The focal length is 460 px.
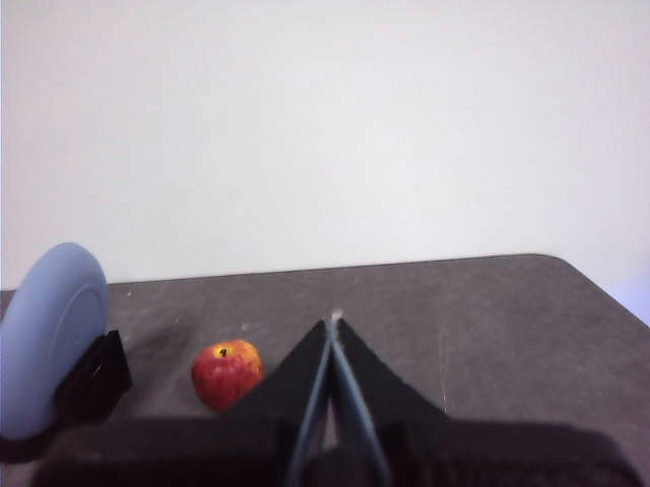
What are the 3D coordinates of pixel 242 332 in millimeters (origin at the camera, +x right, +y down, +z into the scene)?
(-128, 128, 647)

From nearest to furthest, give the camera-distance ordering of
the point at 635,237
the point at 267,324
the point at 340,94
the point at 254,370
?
1. the point at 254,370
2. the point at 267,324
3. the point at 340,94
4. the point at 635,237

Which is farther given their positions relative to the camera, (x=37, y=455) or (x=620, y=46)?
(x=620, y=46)

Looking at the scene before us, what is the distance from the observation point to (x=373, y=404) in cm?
8.4

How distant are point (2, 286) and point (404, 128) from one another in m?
0.768

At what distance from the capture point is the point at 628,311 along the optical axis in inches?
24.64

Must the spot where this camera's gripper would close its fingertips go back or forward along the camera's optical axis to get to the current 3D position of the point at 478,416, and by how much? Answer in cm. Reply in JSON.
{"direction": "forward", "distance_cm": 33.4}

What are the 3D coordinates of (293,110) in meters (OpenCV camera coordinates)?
(-0.063, -0.209, 0.722)

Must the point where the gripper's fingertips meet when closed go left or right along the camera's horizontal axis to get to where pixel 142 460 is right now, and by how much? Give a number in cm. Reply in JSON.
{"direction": "left", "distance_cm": 2.1}

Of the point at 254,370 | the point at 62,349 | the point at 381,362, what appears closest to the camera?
the point at 381,362

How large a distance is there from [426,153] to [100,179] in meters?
0.539

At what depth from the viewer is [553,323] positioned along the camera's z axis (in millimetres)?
611

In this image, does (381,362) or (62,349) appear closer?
(381,362)

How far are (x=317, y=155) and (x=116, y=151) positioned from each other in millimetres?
325

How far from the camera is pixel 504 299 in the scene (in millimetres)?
681

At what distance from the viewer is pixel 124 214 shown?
786mm

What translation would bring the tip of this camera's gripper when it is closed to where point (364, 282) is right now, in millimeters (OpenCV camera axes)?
(52, 42, 633)

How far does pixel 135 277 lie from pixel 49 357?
43.1 centimetres

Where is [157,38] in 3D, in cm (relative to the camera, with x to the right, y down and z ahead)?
(-26.0, -30.3, 68.2)

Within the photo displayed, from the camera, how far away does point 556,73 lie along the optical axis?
2.302 feet

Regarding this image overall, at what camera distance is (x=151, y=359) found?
1.965ft

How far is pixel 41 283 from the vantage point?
0.407 metres

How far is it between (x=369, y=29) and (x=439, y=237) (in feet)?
1.173

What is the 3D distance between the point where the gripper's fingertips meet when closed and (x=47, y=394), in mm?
406

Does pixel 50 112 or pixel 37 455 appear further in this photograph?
pixel 50 112

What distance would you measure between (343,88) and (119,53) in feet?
1.117

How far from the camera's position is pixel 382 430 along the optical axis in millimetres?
71
